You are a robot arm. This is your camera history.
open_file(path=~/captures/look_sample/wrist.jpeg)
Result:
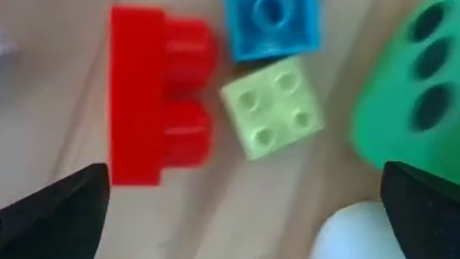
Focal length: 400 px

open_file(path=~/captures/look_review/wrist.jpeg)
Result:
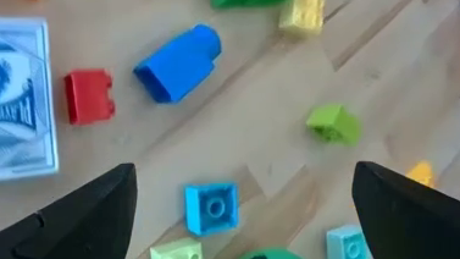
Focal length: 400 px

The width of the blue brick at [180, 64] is 1.4 inches.
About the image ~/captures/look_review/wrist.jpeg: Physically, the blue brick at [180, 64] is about 2.5 inches in length.
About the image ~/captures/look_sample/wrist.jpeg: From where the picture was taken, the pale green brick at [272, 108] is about 5.9 inches away.
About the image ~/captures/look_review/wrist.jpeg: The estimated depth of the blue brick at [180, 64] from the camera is 10.2 inches.
